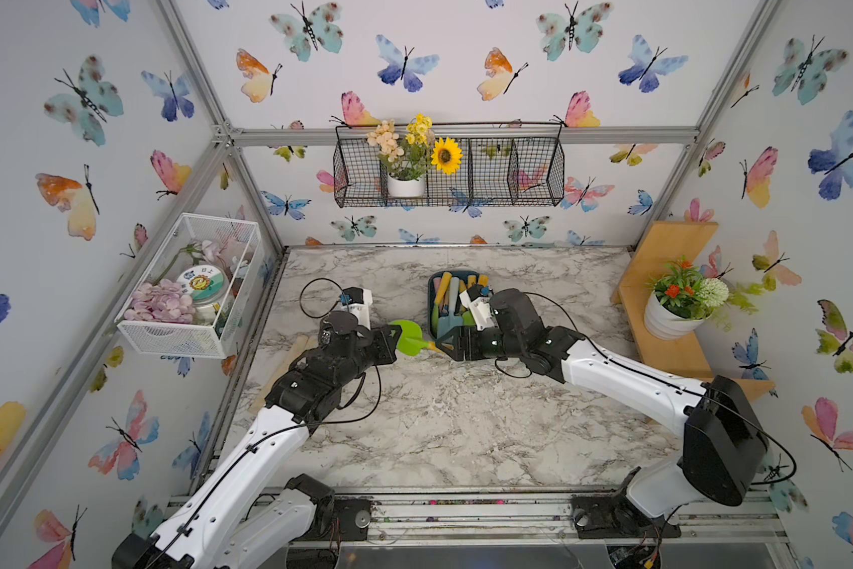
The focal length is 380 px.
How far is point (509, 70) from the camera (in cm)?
86.2
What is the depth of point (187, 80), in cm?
82.8
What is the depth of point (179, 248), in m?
0.74
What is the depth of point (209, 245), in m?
0.77
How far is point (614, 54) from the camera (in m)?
0.84
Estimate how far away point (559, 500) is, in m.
0.79
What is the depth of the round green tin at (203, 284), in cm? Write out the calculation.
Physical size ≈ 7.6 cm
Opposite edges: (203, 264), (203, 305)
Size in pixels = 305 - 264 = 41 px
Depth = focal length * physical size / size in pixels = 380 * 7.6 / 41 = 70.4 cm
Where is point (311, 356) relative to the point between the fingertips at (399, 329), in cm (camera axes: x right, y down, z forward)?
-10.8, 1.8, -20.0
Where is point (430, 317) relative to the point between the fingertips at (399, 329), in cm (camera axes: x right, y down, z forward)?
5.6, -0.3, 23.0
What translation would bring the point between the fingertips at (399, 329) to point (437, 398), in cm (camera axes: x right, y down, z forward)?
7.6, 18.5, 15.3
